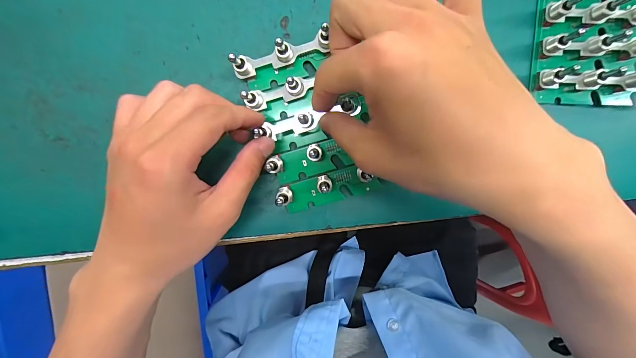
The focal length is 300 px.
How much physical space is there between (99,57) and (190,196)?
0.16 meters

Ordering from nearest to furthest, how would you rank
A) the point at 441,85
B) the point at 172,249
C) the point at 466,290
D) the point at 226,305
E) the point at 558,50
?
the point at 441,85, the point at 172,249, the point at 558,50, the point at 226,305, the point at 466,290

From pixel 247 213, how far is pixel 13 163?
0.600 ft

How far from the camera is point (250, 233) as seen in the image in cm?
25.4

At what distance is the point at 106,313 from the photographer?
0.561 ft

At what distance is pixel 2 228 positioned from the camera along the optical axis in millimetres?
240

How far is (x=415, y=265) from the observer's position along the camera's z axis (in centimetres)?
40.6

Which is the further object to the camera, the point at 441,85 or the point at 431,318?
the point at 431,318

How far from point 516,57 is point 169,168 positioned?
0.932ft

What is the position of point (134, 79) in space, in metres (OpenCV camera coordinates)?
(-0.144, -0.078, 0.235)

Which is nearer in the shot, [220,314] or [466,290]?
[220,314]

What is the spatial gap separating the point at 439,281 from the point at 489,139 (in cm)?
32.6

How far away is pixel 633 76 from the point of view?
0.23 metres

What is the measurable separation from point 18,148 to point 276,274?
0.913ft

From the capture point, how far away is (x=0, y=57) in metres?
0.23

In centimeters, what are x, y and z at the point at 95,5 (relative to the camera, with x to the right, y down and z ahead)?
(-17.5, -13.6, 23.6)

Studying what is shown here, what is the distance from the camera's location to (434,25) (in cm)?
13.5

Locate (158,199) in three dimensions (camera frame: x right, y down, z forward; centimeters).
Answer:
(-8.5, 1.1, 15.9)

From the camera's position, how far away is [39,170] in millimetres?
239

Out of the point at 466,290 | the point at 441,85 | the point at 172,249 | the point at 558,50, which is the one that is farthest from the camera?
the point at 466,290

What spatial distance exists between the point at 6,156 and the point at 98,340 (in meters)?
0.17

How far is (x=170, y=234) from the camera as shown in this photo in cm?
16.8

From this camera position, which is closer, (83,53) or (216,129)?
(216,129)
